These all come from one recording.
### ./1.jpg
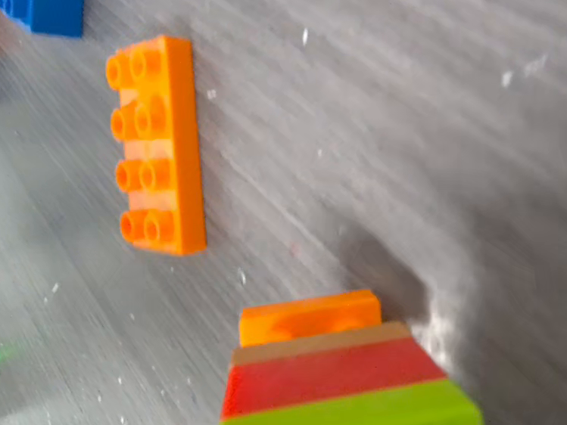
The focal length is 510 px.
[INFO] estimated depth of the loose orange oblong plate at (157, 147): 17.1cm
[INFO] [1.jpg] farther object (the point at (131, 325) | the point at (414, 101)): the point at (131, 325)
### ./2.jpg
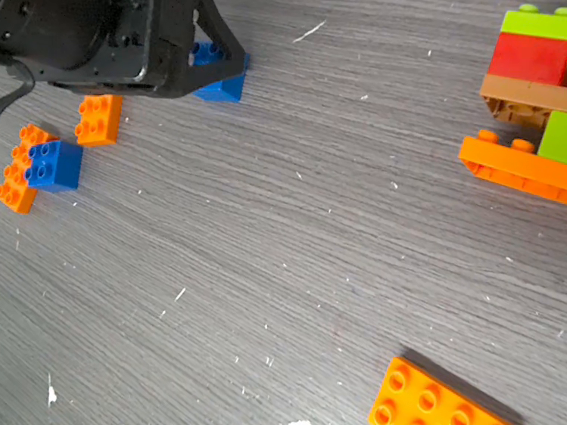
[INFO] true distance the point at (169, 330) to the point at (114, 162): 13.4cm
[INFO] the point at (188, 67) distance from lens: 26.3cm
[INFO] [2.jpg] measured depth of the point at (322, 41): 31.1cm
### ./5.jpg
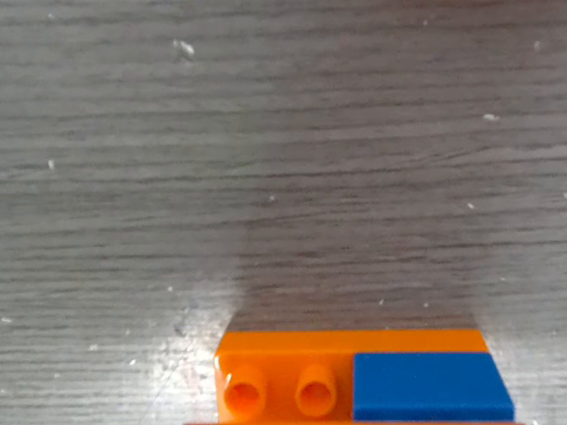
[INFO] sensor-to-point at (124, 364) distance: 13.7cm
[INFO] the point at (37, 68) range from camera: 12.1cm
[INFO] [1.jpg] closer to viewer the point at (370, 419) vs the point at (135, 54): the point at (370, 419)
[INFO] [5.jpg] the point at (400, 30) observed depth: 10.5cm
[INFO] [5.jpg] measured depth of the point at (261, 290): 12.6cm
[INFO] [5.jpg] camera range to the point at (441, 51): 10.5cm
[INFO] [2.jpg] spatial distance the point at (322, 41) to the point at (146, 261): 18.2cm
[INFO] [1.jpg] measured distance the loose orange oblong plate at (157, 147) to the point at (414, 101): 9.4cm
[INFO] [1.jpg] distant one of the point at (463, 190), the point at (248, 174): the point at (248, 174)
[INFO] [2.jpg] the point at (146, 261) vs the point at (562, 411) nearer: the point at (562, 411)
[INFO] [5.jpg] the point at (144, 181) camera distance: 12.4cm
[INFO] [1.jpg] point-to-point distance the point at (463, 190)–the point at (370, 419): 5.0cm
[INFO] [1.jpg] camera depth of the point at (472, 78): 9.4cm
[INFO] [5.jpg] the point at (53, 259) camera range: 13.2cm
